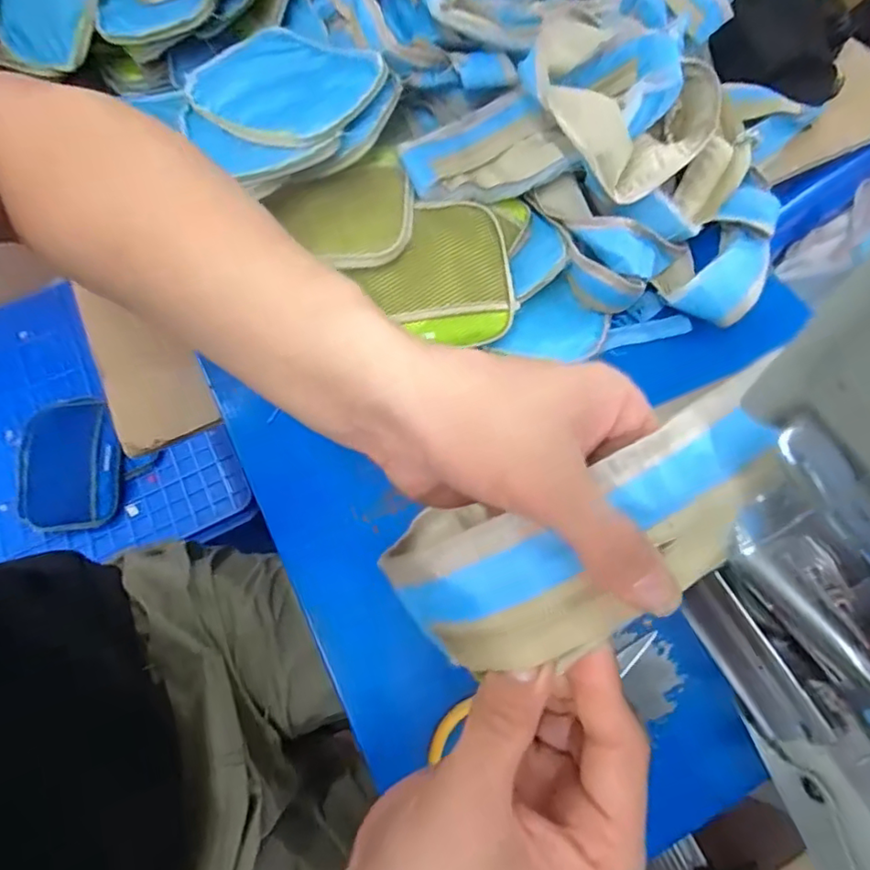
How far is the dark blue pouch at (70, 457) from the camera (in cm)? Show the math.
Endpoints: (70, 400), (70, 532)
Actual size ≈ 19.9 cm
Size in the image = 532 − 400 = 132 px
Focal length ≈ 570 px
Depth = focal length × actual size ÷ size in the image = 570 × 19.9 ÷ 132 = 85.9 cm
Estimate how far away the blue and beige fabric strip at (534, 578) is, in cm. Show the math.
Endpoints: (403, 605), (778, 436)
Actual size ≈ 15.7 cm
Size in the image = √((778 − 403)² + (605 − 436)²) = 411 px
Depth = focal length × actual size ÷ size in the image = 570 × 15.7 ÷ 411 = 21.8 cm
